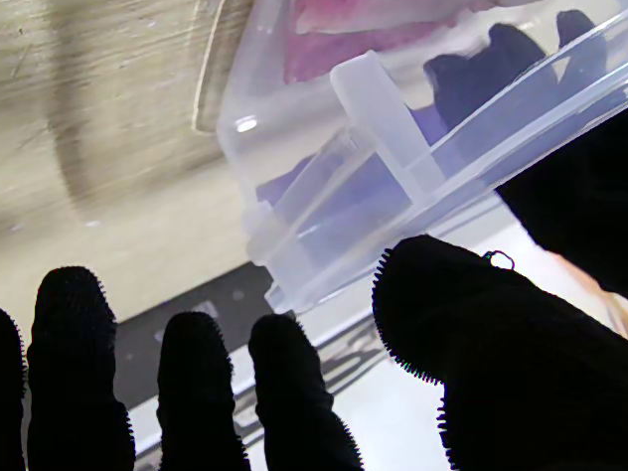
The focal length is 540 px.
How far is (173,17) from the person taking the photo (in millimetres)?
123

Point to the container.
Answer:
(430, 121)

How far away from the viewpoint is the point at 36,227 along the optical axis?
0.603ft

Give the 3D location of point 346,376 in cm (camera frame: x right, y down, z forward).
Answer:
(2.7, 12.5, 48.4)

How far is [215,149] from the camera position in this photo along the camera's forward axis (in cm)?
20.7

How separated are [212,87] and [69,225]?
0.267 feet

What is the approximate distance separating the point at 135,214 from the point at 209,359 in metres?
0.112

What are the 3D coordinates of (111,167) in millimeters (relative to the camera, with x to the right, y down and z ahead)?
(-67, -22, 173)

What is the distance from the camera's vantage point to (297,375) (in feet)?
0.437

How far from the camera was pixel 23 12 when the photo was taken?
0.097 m

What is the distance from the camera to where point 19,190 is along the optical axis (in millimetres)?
154

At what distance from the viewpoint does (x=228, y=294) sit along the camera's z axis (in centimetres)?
48.1

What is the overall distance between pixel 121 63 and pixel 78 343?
67 millimetres

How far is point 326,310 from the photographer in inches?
19.73

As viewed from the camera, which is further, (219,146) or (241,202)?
(241,202)

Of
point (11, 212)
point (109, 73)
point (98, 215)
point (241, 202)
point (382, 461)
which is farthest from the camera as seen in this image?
point (382, 461)

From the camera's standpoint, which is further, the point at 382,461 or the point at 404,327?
the point at 382,461

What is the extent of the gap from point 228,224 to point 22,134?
0.629 feet
